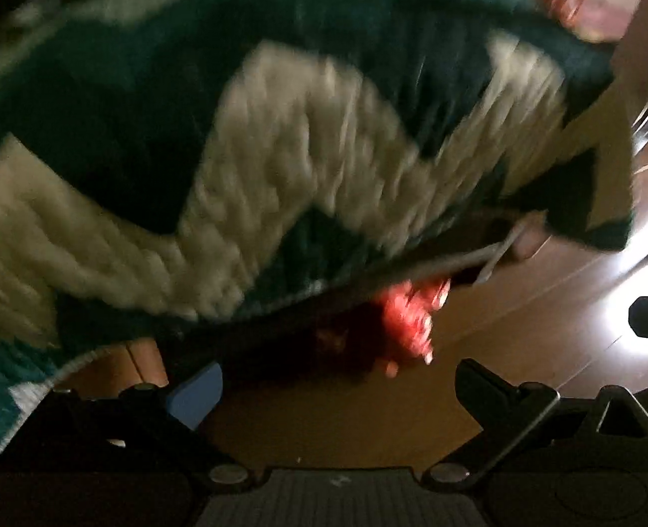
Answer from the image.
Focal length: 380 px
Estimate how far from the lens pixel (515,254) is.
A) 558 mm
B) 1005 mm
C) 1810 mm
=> A
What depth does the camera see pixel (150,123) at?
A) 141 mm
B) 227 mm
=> A
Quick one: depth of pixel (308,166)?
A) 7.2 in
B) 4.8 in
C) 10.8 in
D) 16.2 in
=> A
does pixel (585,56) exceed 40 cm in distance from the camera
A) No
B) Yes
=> A
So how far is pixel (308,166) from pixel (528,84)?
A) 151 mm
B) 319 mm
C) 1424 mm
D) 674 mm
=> A
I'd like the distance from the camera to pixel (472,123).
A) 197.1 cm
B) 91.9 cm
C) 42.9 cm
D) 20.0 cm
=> D
